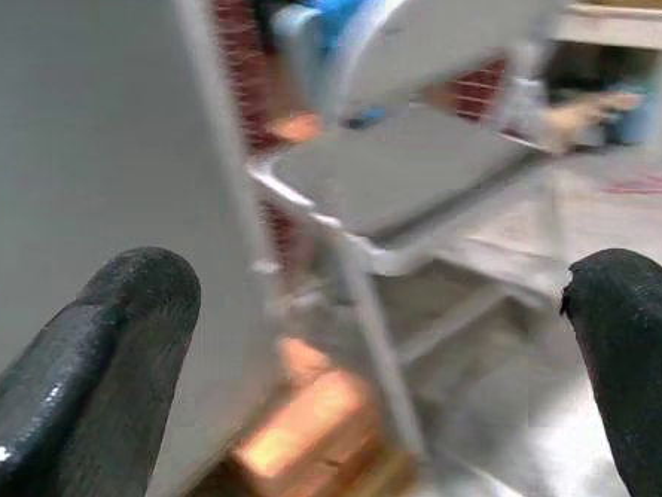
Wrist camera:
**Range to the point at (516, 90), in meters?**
about 0.955 m

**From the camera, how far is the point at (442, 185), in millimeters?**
about 888 mm

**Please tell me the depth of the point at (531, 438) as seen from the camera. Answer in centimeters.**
about 94.6 cm

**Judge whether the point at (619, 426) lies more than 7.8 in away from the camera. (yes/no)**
no

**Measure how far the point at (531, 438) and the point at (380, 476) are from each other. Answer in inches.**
about 10.2 in

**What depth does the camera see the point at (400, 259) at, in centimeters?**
about 80.3 cm

